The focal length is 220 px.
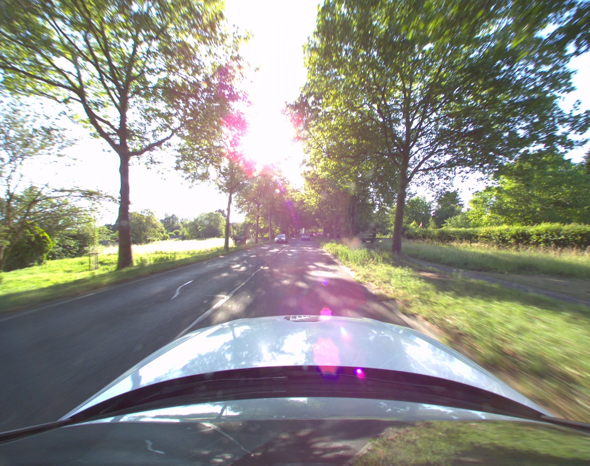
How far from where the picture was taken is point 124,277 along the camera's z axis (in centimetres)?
728

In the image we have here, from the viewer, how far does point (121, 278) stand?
23.3 ft

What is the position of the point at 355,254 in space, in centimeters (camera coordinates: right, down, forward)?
(250, 101, 974)

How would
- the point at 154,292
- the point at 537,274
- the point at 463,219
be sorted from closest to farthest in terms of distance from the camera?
the point at 154,292 < the point at 537,274 < the point at 463,219

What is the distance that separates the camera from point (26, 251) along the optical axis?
751 inches

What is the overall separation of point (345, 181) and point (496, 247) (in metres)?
16.8

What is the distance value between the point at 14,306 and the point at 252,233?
74.9m

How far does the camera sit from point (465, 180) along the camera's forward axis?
1252cm

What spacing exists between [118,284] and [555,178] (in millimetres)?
38730

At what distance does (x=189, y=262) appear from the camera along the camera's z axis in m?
11.3

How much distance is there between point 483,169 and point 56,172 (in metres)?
23.5

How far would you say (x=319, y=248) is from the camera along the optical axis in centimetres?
2291

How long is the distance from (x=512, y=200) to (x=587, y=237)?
11434 mm

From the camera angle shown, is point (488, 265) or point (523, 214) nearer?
point (488, 265)

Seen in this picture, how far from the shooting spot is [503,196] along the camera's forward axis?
23.8m

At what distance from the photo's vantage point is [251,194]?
31.7 meters

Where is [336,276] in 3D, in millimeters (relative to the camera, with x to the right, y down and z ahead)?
(1337, 1577, 7948)

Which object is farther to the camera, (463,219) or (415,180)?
(463,219)

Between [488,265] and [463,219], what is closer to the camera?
[488,265]

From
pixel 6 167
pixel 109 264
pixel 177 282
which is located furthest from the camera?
pixel 109 264

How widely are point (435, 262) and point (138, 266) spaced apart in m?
20.7

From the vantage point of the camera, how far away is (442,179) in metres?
15.3

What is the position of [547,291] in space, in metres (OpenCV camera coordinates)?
(10.27, 2.45, 9.13)
